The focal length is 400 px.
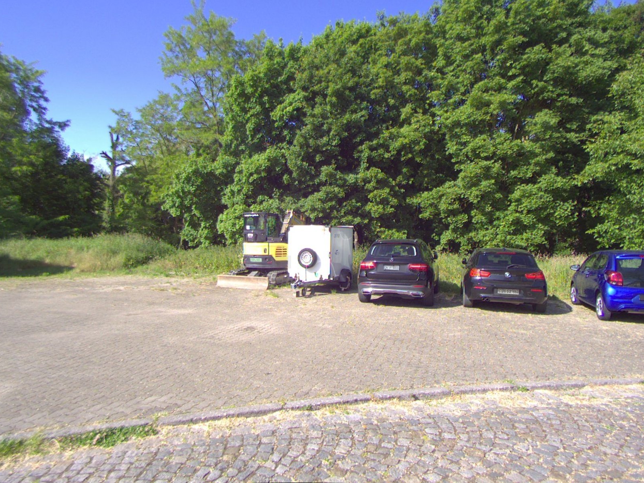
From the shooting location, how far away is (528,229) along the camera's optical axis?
2048cm

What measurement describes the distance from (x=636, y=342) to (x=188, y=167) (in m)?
24.5

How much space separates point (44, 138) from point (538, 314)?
104 ft

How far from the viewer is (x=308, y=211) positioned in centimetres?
2237

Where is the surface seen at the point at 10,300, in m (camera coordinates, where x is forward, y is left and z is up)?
(9.58, 7.86, -1.42)

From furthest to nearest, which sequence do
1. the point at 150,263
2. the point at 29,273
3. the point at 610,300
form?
the point at 150,263, the point at 29,273, the point at 610,300

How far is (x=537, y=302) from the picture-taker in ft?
30.8

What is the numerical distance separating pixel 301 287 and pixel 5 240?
19.8 metres

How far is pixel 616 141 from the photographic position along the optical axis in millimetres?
17689

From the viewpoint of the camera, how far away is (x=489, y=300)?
10770 millimetres

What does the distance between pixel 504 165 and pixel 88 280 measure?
72.4 feet

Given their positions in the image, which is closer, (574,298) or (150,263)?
(574,298)

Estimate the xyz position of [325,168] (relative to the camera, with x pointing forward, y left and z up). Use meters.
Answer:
(22.32, -0.17, 3.91)

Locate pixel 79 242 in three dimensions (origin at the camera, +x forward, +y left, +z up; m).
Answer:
(19.95, 12.63, -0.03)

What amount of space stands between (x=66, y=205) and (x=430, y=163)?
27.7 meters

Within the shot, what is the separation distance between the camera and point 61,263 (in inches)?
706

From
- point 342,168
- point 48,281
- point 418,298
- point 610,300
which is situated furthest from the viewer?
point 342,168

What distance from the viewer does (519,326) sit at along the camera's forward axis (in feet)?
25.0

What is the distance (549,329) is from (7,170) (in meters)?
36.0

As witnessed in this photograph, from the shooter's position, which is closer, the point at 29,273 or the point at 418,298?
the point at 418,298

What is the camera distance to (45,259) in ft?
59.8

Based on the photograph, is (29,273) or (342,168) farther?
(342,168)

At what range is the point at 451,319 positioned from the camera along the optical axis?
8.06 metres
